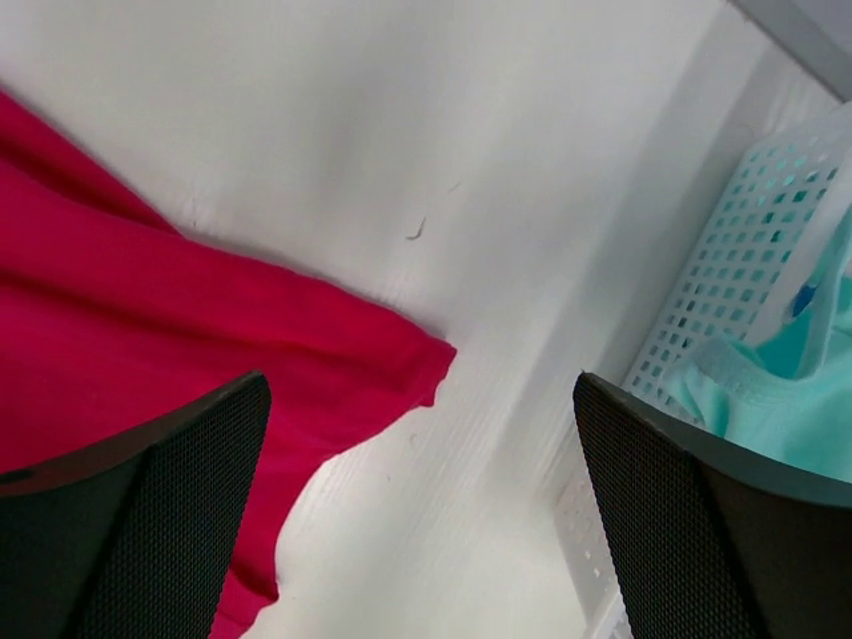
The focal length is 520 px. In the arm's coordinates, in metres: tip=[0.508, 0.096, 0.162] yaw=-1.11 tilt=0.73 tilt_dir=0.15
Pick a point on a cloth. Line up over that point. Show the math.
Cloth: pixel (128, 318)
Where the gripper would land: (358, 307)
Offset right in the image ≈ -0.111 m
Offset up in the image ≈ -0.002 m
Image right, in the arm's axes = (cos(yaw), sin(yaw)) = (cos(-1.11), sin(-1.11)) = (0.445, -0.896)
Image up, in the arm's axes = (-sin(yaw), cos(yaw)) = (0.896, 0.445)
Move = offset right × image right + offset up × image up = -0.111 × (0.445, -0.896) + (-0.002) × (0.896, 0.445) = (-0.051, 0.099) m
Goal = tip + move = (0.508, 0.096) + (-0.051, 0.099) = (0.457, 0.195) m
Length of the move = √((-0.051)² + 0.099²) = 0.111 m
Lined up already (within 0.02 m)? 0.111 ≥ 0.02, so no
